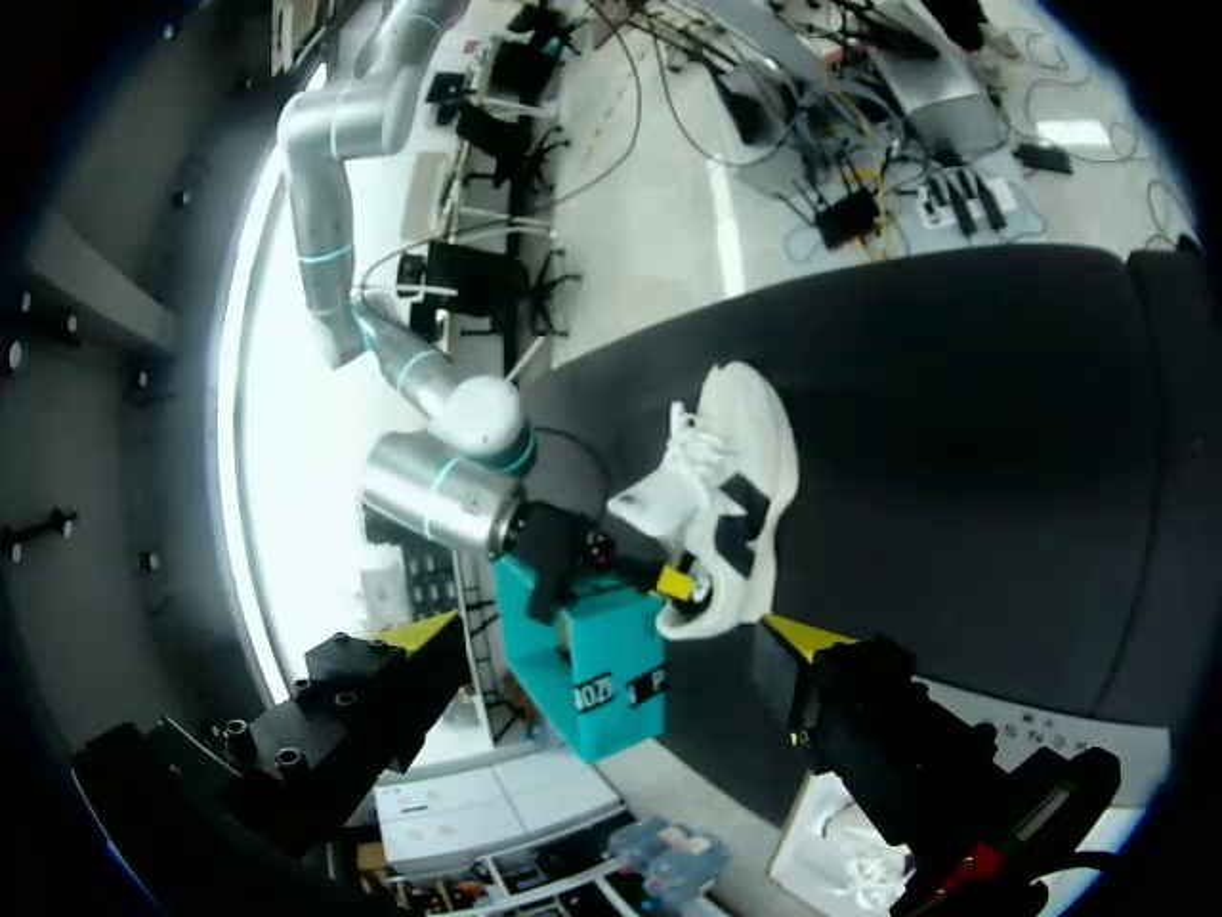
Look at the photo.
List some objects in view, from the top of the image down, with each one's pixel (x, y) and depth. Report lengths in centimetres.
black office chair: [512, 151]; 230.3 cm
black office chair: [489, 285]; 214.4 cm
teal box: [598, 673]; 51.9 cm

